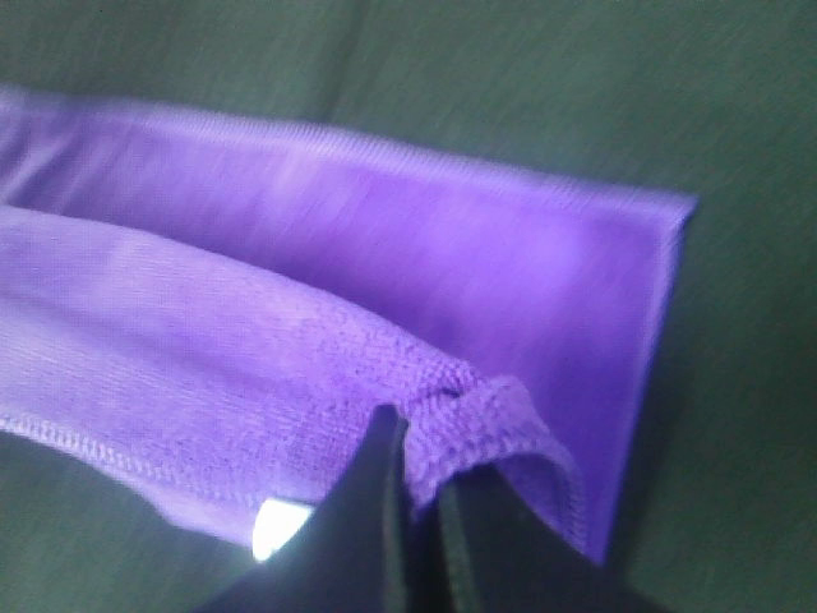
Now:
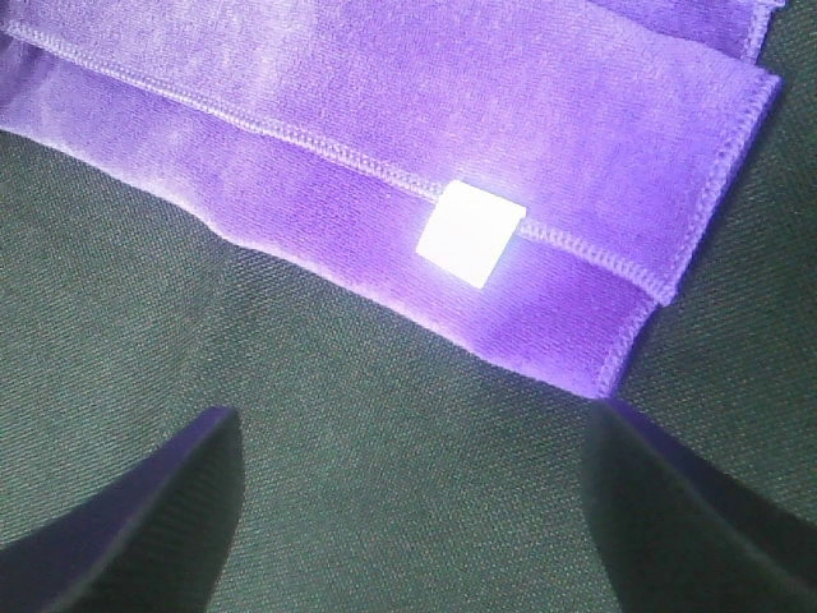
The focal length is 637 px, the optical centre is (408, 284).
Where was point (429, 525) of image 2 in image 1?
out of view
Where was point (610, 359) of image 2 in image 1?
hidden
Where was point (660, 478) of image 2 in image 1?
on the gripper
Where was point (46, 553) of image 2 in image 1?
on the gripper
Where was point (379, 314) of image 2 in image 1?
hidden
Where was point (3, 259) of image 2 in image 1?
out of view
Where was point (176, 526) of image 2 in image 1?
on the gripper
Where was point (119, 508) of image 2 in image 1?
on the gripper
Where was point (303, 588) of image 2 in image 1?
out of view
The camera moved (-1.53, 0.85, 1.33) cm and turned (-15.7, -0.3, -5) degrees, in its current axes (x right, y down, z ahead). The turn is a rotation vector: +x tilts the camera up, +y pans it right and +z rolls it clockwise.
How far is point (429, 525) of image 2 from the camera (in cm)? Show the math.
In image 1: out of view, so can't triangulate
Estimated depth ~ 23.2 cm
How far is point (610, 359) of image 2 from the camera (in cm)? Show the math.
In image 1: hidden, so can't triangulate
Estimated depth ~ 19.4 cm
